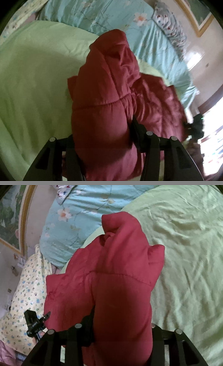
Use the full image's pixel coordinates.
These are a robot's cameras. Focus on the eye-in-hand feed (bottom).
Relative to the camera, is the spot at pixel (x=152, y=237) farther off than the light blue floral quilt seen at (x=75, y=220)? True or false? false
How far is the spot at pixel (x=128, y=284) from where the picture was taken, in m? 0.093 m
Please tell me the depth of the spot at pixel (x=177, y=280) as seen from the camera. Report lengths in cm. 12.6 cm
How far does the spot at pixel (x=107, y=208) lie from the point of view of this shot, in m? 0.402 m
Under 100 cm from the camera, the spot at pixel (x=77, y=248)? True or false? true
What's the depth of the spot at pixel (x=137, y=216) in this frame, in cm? 30.0 cm
